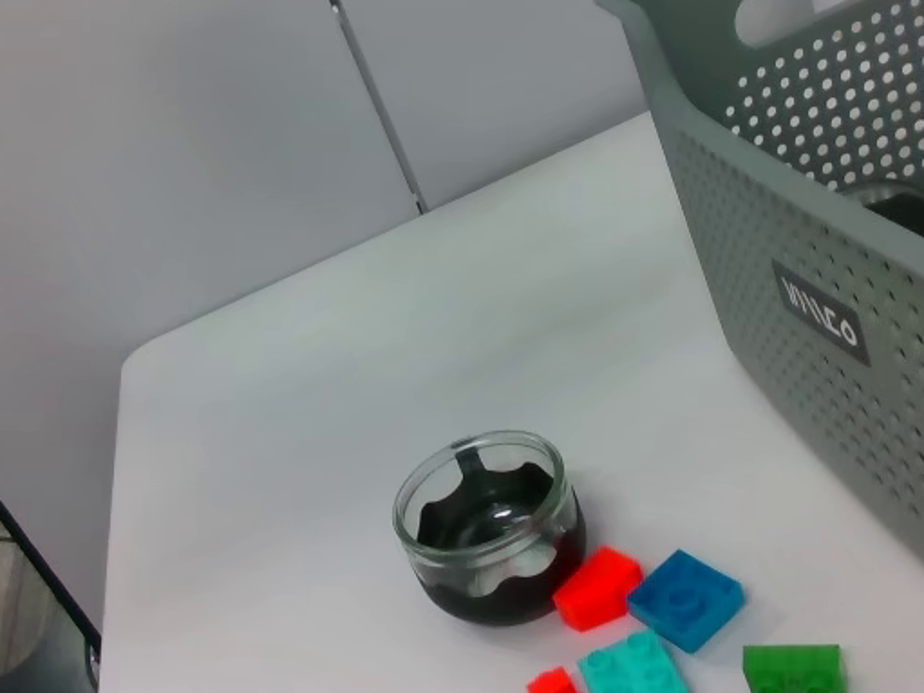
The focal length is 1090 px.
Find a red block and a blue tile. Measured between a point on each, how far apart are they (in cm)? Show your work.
Red block: pixel (592, 598), depth ~ 42.7 cm
Blue tile: pixel (684, 601), depth ~ 41.5 cm
Offset across the image ~ 3.3 cm
Depth offset = 42.7 - 41.5 = 1.2 cm
Straight-line distance = sqrt(offset across the image**2 + depth offset**2) = sqrt(3.3**2 + 1.2**2) = 3.5 cm
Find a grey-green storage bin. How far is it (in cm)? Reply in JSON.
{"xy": [856, 321], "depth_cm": 34.9}
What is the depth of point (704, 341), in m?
0.56
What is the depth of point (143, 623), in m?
0.54
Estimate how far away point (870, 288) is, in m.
0.33
